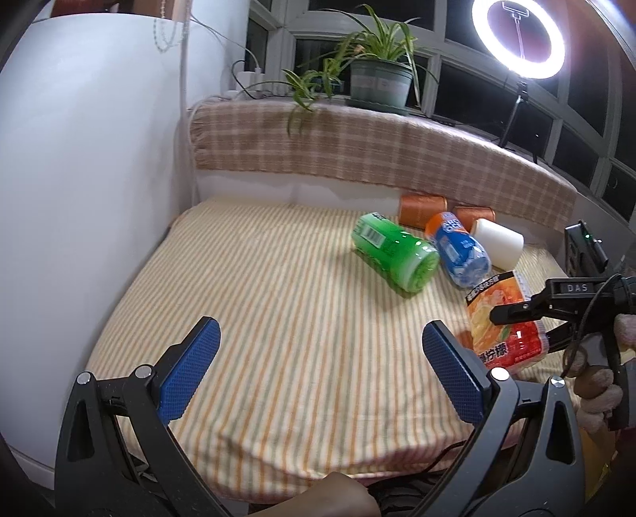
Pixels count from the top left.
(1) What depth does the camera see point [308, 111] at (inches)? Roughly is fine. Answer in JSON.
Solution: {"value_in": 14}
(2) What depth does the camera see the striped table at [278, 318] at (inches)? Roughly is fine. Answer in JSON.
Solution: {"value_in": 10}
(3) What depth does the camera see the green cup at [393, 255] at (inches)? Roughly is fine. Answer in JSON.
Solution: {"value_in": 12}
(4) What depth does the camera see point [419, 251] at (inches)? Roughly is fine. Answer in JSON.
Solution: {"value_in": 11}
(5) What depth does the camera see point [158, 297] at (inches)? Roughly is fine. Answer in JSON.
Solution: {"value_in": 10}
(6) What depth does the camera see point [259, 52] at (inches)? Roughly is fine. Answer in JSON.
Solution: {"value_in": 30}
